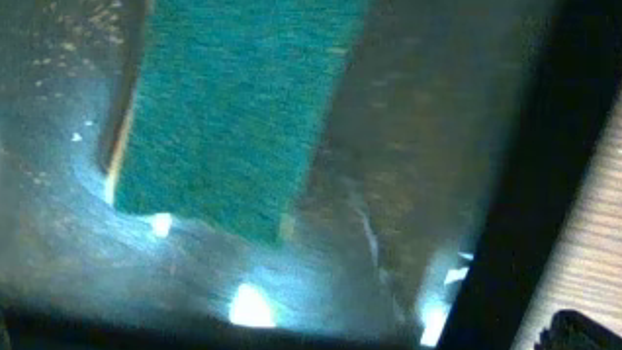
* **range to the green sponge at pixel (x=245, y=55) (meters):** 0.16
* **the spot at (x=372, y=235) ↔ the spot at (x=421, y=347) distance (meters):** 0.05
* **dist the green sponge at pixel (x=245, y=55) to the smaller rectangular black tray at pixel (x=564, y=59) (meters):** 0.09
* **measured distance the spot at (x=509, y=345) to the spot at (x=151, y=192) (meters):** 0.11
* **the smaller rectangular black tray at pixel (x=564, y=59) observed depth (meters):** 0.19
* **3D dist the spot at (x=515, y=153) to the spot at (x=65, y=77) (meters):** 0.14
